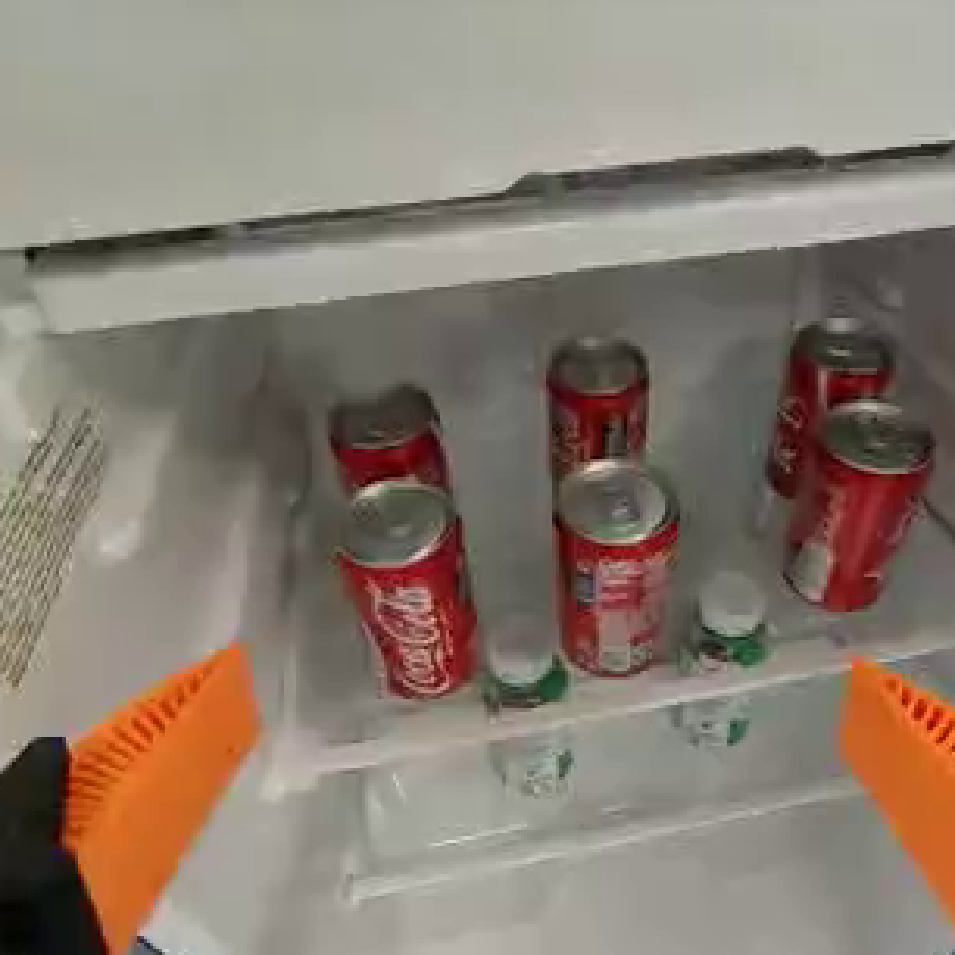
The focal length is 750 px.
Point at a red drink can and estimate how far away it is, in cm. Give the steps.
Position in the image: (600, 382)
Edges: (550, 410), (647, 410)
Span in the image = 647 - 550 = 97 px
Real span ≈ 5.3 cm
Distance = focal length × real span / span in the image = 750 × 5.3 / 97 = 41.0 cm
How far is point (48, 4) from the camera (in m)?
0.143
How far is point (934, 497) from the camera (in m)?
0.451
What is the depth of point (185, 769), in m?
0.145
